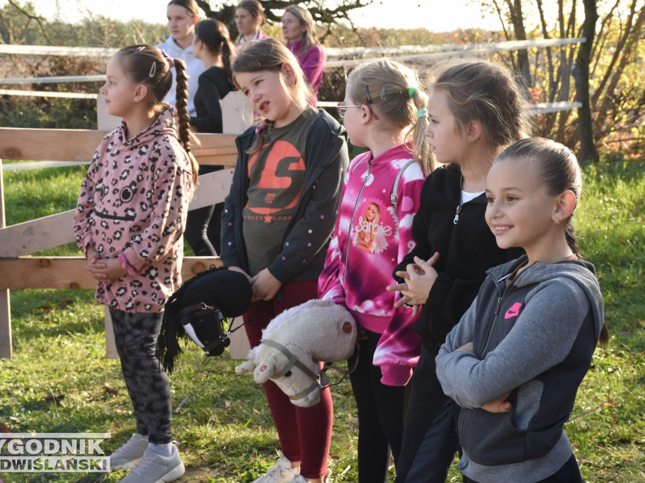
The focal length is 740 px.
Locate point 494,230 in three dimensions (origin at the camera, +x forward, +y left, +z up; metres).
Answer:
(1.94, -0.45, 0.03)

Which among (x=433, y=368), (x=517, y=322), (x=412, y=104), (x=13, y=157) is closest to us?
(x=517, y=322)

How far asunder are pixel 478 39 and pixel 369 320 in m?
10.8

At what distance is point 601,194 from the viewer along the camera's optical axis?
7.46 meters

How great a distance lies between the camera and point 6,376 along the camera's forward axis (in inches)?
183

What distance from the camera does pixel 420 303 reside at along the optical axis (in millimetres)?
2272

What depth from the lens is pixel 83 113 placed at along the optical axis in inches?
483

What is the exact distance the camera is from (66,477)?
3.38 meters

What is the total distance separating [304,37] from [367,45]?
239 inches

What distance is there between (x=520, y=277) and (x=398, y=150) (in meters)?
0.88

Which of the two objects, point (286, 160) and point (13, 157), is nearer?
point (286, 160)

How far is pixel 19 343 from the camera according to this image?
17.4ft

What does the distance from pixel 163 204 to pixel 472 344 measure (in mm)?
1692

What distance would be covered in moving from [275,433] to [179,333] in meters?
1.06

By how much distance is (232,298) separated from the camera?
288cm

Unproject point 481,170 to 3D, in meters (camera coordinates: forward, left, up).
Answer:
(2.26, -0.49, 0.22)

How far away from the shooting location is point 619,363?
431 centimetres

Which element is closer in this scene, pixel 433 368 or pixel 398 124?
pixel 433 368

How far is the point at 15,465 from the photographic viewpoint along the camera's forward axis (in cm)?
349

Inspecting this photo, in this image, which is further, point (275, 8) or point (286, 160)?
point (275, 8)

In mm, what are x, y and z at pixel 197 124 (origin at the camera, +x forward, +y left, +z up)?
(5199, 883, 828)

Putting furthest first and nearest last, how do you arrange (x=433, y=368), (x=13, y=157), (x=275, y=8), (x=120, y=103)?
(x=275, y=8), (x=13, y=157), (x=120, y=103), (x=433, y=368)

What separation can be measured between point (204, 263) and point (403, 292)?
2.37 m
